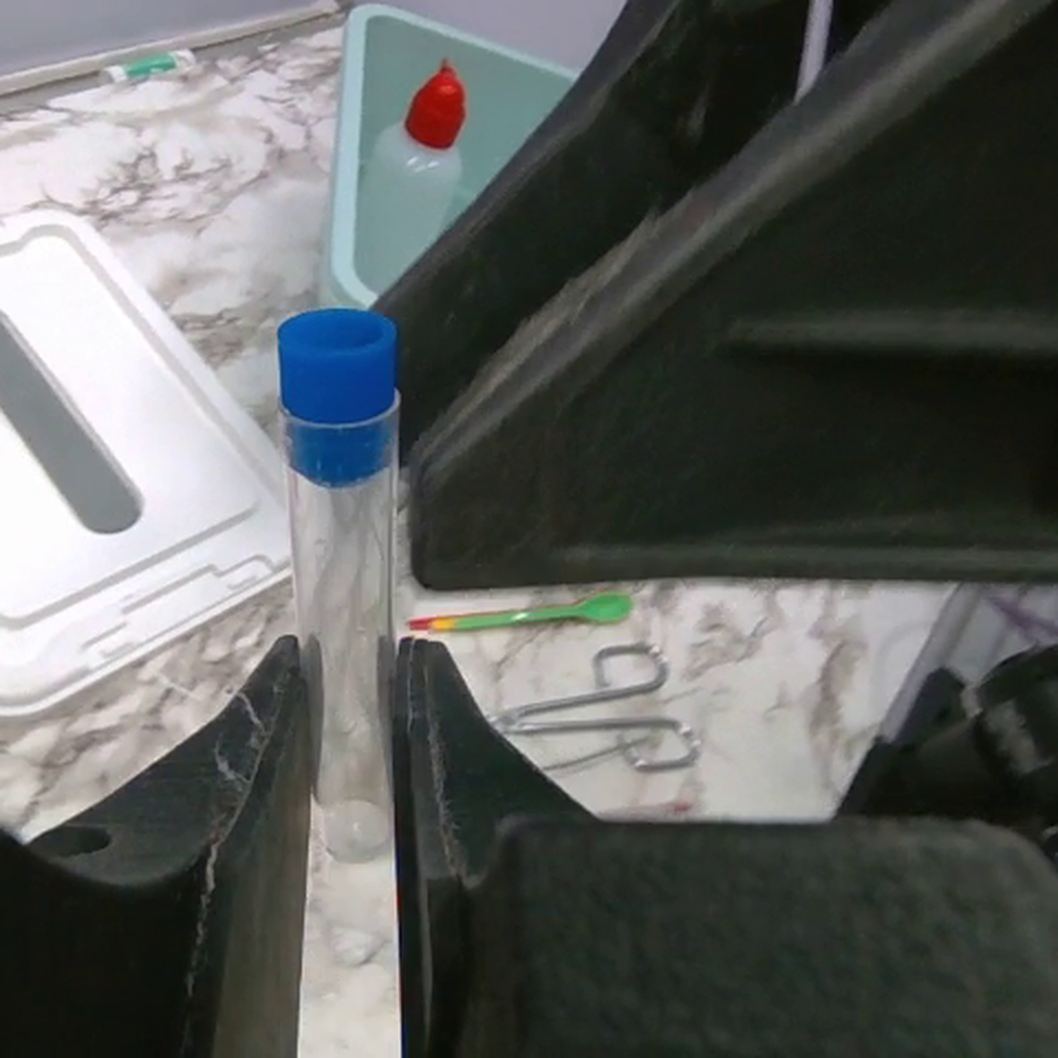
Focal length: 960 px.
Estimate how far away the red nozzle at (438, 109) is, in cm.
54.9
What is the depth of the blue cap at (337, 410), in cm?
10.5
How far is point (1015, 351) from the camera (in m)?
0.09
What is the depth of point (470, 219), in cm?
12.4
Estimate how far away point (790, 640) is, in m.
0.62
